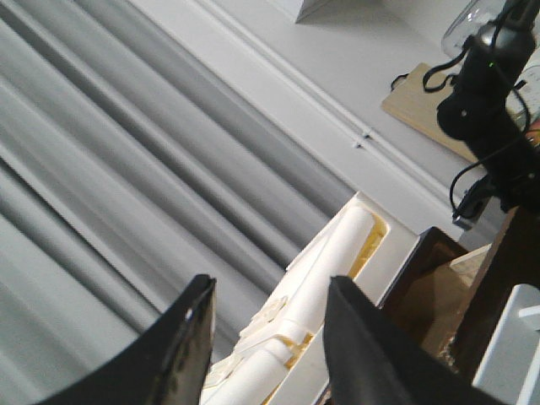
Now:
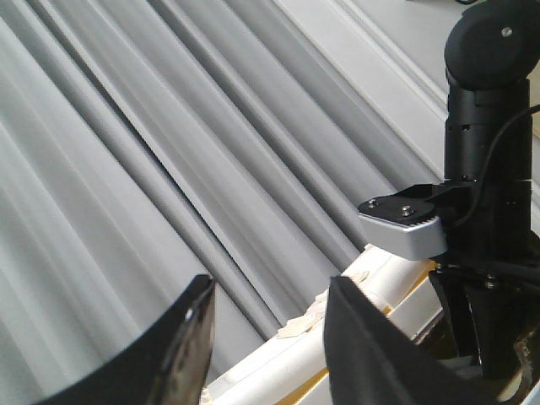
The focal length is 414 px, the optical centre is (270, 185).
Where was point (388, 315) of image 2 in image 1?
[310, 343]
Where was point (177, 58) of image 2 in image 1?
[65, 94]
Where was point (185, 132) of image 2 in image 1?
[81, 173]
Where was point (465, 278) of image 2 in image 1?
moved
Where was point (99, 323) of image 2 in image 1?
out of view
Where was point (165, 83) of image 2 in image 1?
[53, 121]
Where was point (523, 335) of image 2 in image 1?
[444, 342]
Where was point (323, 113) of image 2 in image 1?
[232, 137]
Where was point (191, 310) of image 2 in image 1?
on the gripper
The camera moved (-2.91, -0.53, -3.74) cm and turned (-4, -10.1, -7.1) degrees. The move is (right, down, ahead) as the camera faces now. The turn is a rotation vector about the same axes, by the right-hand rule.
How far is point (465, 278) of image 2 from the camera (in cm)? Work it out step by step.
Same point in image 1: it moved, so can't triangulate
Depth by eye ≈ 29.8 cm
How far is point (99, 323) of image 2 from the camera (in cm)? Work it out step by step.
Same point in image 1: out of view, so can't triangulate
Depth by eye ≈ 76.1 cm
